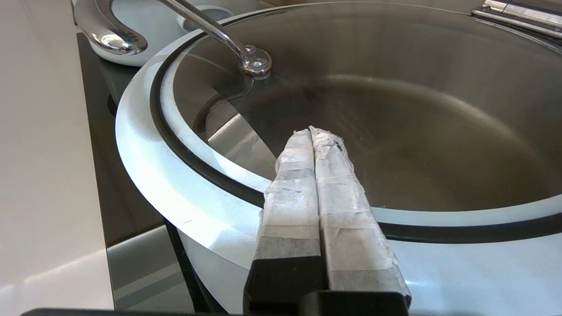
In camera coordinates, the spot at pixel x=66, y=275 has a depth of 218 mm.
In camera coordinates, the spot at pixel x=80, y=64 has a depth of 488 mm.
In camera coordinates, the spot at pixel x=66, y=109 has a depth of 378 mm.
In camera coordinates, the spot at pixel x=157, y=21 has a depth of 418 mm.
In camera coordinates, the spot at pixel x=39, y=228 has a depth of 240 mm.
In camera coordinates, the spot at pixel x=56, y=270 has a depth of 219 mm.
